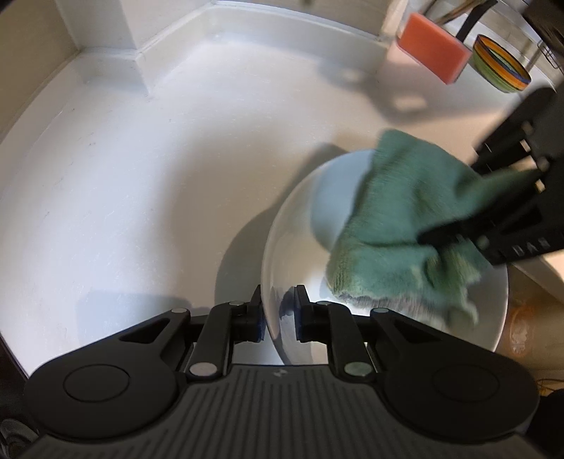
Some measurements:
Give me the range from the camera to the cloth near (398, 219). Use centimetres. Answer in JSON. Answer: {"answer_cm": 15.4}
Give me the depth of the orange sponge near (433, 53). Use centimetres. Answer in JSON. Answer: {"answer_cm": 27.5}
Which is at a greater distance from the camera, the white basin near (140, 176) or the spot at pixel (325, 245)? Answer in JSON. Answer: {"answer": "white basin near (140, 176)"}
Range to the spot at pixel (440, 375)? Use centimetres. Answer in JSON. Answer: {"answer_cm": 5.1}
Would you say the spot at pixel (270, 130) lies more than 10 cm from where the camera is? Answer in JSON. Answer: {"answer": true}
